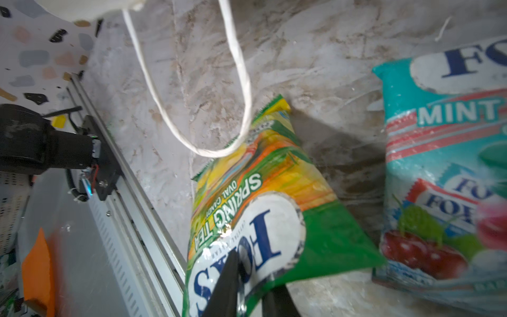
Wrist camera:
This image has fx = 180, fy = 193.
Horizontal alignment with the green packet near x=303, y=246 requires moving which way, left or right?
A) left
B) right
B)
